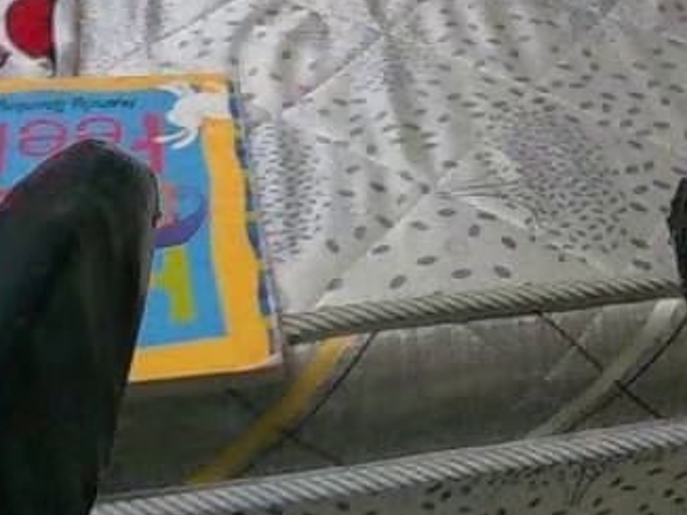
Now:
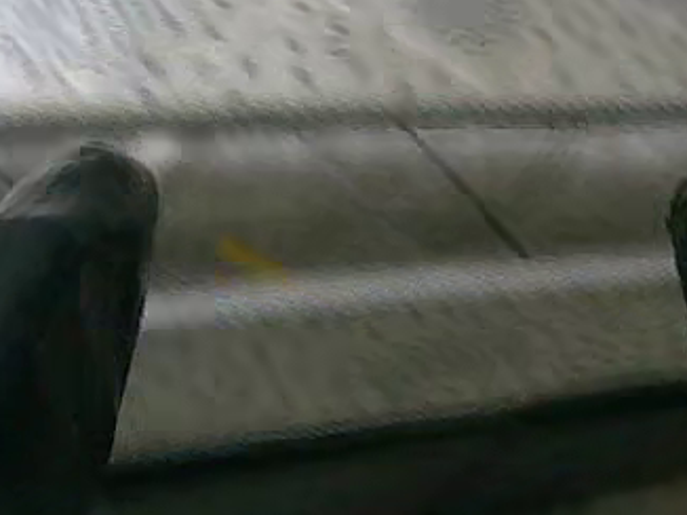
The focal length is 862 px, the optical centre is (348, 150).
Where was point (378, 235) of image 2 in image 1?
out of view
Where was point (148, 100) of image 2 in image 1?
[645, 269]
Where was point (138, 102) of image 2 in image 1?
[639, 271]
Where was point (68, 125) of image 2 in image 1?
[599, 293]
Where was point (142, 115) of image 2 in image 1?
[646, 281]
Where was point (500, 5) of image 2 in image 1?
out of view
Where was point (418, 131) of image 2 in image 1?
out of view
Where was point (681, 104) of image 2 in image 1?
out of view
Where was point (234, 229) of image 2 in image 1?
out of view
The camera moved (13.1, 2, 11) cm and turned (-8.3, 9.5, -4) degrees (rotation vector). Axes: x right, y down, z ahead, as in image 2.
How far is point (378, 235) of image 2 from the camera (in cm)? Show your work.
In image 1: out of view, so can't triangulate
Depth by eye ≈ 31.8 cm
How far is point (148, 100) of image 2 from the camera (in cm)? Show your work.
In image 1: (645, 269)
Lens distortion: small
Without the rotation = (645, 269) rotated by (8.3, -9.5, 4) degrees = (486, 155)
Disparity in x = 486 - 148 = 338 px
Pixels from centre = 486 - 348 = 138 px
Depth = (focal length · move right - pixels from centre · move ahead) / disparity = (862 · 13.1 - 138 · 11) / 338 = (11292.2 - 1518) / 338 = 9774.2 / 338 = 28.9 cm
